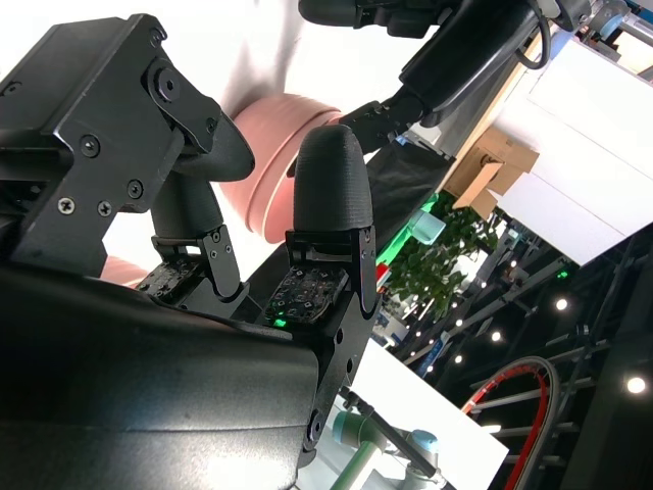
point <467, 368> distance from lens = 507.0 centimetres.
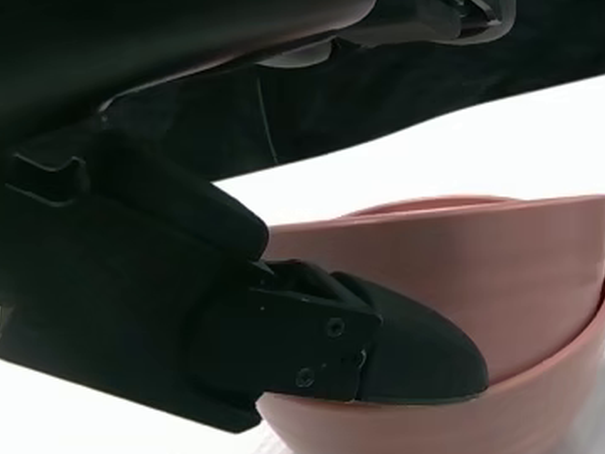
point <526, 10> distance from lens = 83.3 centimetres.
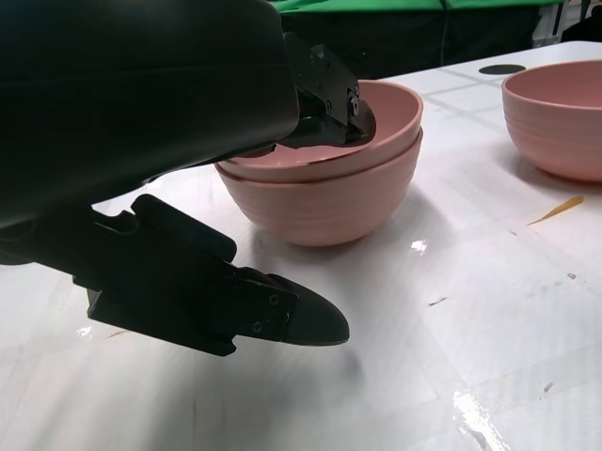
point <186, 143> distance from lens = 6.8 centimetres.
